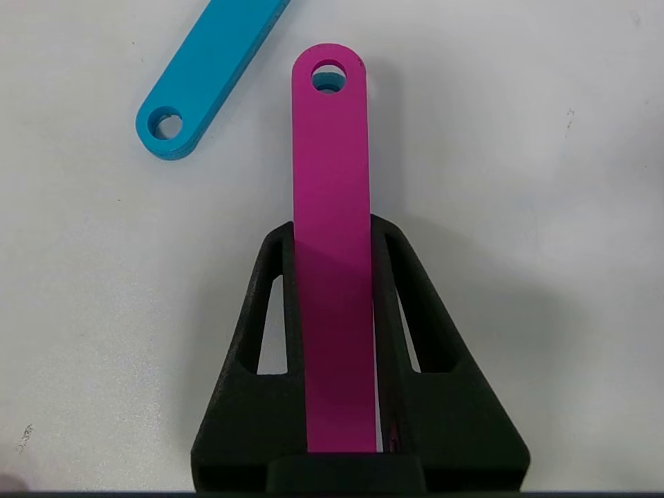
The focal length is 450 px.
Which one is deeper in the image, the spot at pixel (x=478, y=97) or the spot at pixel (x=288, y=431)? spot at pixel (x=478, y=97)
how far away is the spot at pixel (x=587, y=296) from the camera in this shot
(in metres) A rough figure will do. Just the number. 0.13
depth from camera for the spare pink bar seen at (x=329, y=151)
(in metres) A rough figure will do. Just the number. 0.12
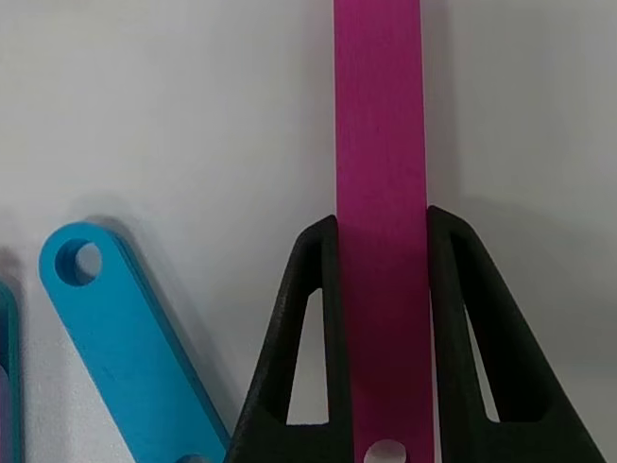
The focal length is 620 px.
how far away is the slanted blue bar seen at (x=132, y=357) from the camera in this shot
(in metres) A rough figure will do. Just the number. 0.13
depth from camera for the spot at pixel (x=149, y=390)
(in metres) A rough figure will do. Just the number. 0.13
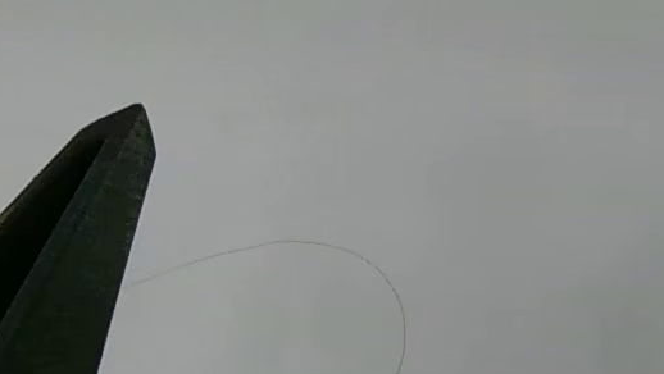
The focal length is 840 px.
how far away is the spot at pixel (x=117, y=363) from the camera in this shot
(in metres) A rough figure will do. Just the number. 0.26
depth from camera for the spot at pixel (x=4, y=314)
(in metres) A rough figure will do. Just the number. 0.09
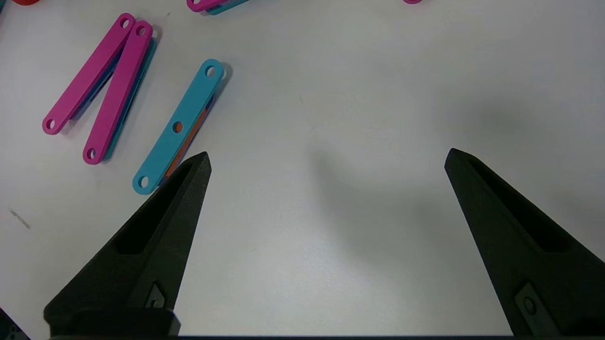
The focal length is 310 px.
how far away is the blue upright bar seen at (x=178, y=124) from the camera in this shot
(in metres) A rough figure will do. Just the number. 0.24
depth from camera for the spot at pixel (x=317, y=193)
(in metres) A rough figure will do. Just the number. 0.21
